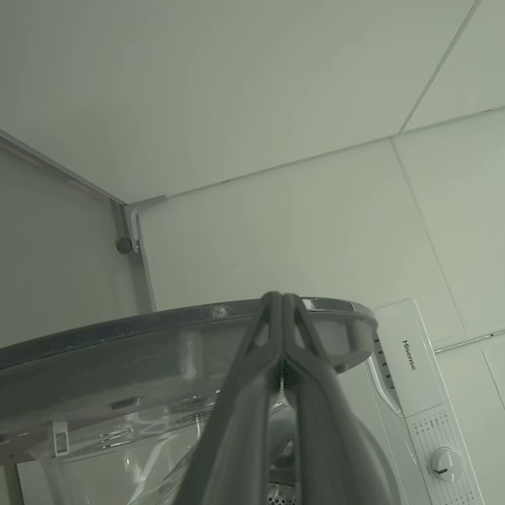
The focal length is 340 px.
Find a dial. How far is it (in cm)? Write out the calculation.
Pixel: (446, 463)
Edge pixels: (429, 464), (463, 464)
Size in the image = 463 - 429 = 34 px
Real size ≈ 5.7 cm
Depth = focal length · real size / size in the image = 340 · 5.7 / 34 = 57.0 cm
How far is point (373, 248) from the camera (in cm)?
117.6
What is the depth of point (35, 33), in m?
0.56
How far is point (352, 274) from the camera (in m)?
1.16
